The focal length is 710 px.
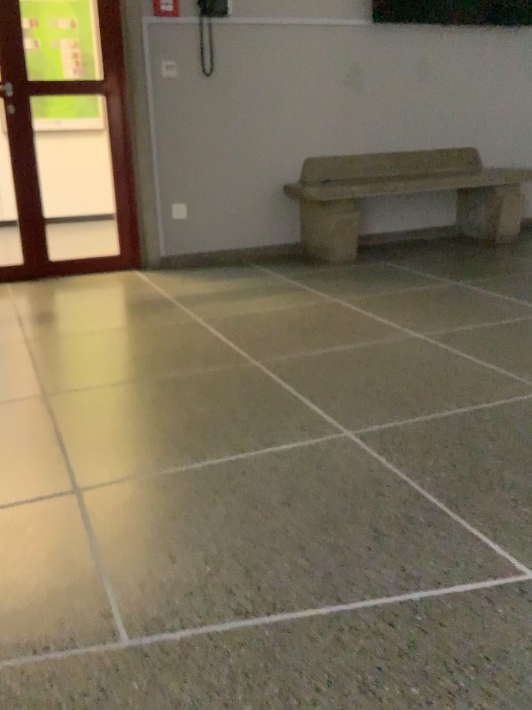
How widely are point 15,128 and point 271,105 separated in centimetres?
154

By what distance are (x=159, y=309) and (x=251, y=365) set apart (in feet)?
3.07

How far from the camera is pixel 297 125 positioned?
443 centimetres

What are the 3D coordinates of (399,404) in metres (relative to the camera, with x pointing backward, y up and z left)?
(-2.10, -0.15, -0.39)

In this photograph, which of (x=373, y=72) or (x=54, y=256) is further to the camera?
(x=373, y=72)

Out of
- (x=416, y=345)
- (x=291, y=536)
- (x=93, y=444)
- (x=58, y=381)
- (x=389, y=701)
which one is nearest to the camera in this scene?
(x=389, y=701)

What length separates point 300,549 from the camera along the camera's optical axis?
1409 mm

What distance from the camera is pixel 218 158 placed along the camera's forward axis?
14.1 feet

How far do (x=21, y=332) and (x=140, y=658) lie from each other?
2077 mm

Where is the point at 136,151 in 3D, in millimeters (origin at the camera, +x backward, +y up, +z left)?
(-4132, 1208, 769)

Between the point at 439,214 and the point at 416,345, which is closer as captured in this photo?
the point at 416,345

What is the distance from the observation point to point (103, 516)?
5.04ft

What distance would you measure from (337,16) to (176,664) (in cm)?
415

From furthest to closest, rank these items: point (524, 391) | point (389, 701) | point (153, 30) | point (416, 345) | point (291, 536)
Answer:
1. point (153, 30)
2. point (416, 345)
3. point (524, 391)
4. point (291, 536)
5. point (389, 701)

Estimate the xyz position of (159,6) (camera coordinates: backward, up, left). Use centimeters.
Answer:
(-390, 197, 60)

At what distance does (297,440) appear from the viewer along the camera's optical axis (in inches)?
74.1

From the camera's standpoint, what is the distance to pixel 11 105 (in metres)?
3.81

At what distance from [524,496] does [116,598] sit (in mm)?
893

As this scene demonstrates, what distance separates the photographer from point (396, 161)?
4572 millimetres

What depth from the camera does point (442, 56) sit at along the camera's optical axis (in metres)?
4.63

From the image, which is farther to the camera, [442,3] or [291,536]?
[442,3]

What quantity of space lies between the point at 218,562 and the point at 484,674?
1.68ft

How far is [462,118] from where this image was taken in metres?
4.76
